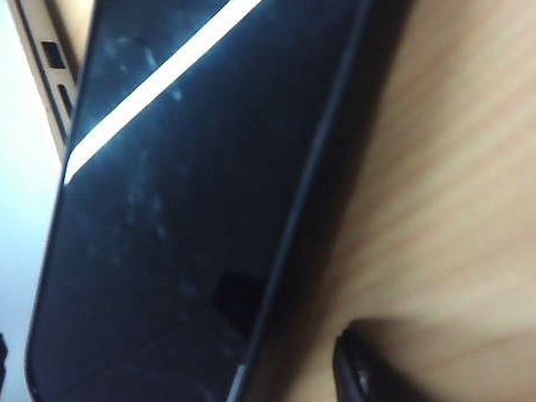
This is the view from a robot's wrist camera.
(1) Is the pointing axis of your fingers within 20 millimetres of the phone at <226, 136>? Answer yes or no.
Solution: no
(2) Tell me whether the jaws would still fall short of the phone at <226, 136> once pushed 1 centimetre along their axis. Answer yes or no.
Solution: yes
